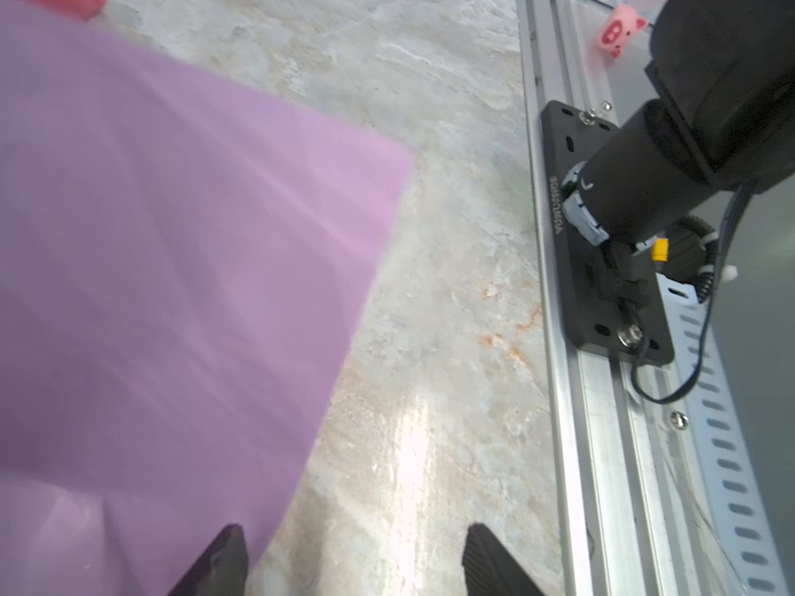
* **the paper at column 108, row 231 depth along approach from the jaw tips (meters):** 0.110
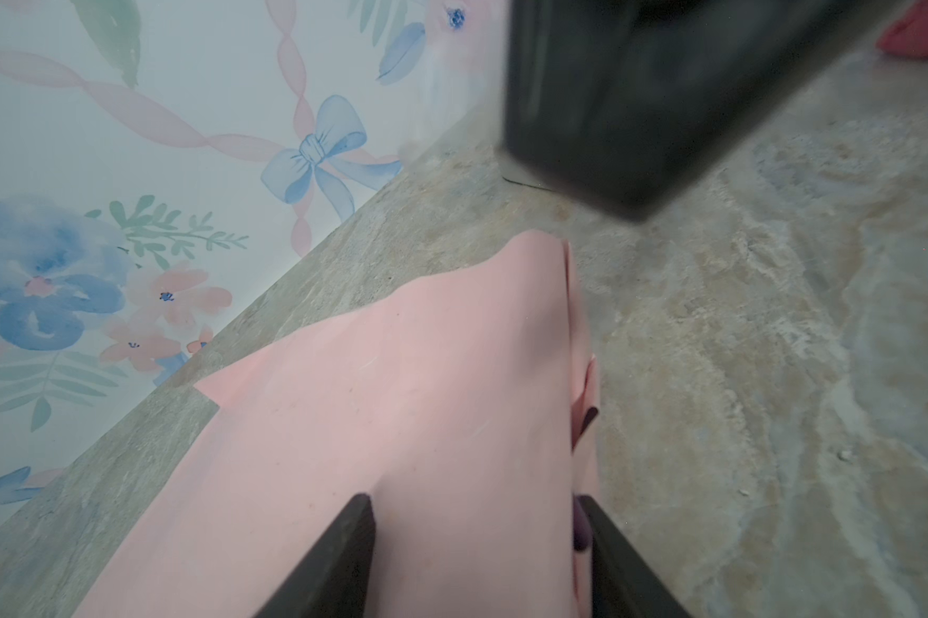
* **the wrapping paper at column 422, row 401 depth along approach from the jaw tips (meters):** 0.020
